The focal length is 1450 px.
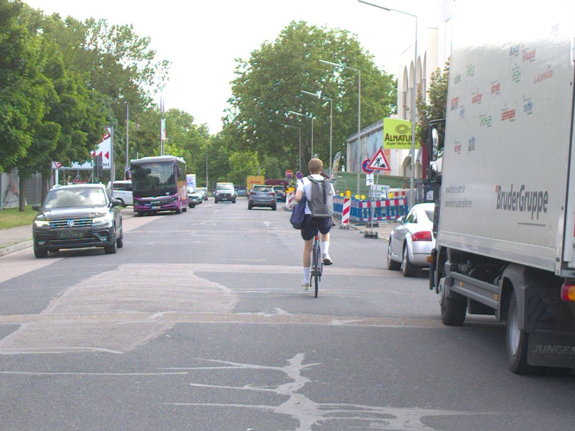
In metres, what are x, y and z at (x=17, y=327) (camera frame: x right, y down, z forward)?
(-2.85, 1.18, 15.17)

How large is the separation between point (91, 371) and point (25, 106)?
42026mm

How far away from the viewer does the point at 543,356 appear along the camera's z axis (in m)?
11.5

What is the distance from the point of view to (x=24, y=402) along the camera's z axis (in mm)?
9899

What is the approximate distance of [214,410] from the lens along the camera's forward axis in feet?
31.3

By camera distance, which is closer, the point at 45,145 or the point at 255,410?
the point at 255,410

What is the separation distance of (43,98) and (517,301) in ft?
141

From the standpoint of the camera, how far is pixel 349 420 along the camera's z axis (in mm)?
9371

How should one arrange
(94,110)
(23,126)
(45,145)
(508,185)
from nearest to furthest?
(508,185), (23,126), (45,145), (94,110)

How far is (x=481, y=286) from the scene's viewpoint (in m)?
14.4

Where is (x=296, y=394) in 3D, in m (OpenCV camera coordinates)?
(0.06, 1.29, 10.52)

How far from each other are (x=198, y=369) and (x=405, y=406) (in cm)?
228

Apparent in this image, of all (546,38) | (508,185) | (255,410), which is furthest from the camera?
(508,185)

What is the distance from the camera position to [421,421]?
371 inches

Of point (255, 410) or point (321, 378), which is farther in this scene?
point (321, 378)

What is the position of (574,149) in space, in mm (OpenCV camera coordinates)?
(1960, -449, 9922)

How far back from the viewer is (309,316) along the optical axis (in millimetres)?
16699

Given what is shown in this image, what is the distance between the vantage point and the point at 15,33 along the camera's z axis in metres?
54.5

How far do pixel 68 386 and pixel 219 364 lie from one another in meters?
1.79

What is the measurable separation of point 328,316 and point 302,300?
2287 mm

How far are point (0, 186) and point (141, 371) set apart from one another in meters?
54.0

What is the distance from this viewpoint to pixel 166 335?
14.3 m

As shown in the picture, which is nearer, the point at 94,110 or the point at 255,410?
the point at 255,410
